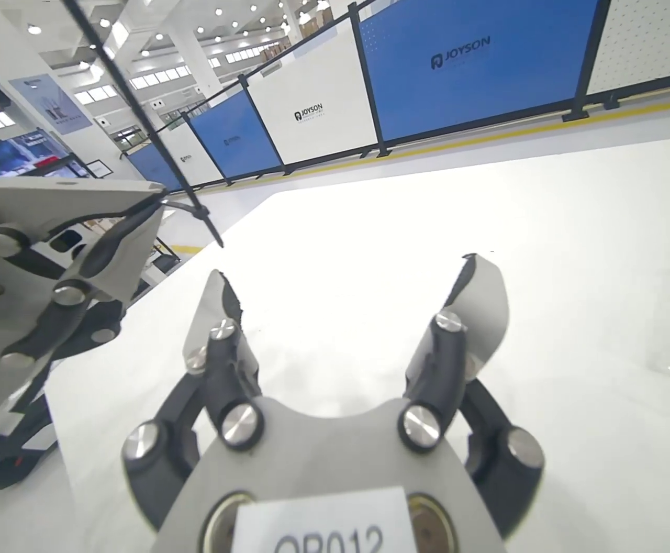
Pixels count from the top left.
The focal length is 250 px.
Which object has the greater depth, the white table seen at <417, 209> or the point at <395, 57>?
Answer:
The point at <395, 57>
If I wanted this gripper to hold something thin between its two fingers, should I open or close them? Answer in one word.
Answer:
Close
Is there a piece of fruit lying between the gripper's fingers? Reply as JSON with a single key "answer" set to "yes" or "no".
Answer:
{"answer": "no"}
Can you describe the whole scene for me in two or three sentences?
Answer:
A two-fingered robot gripper is held open over a bare white surface, with part of another grey and black mechanism at the left. Behind it, blue and white partition panels run along the floor beside a yellow line. The setting is a bright, large indoor hall with a high ceiling and many lights.
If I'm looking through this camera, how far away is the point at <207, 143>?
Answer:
3.42 m
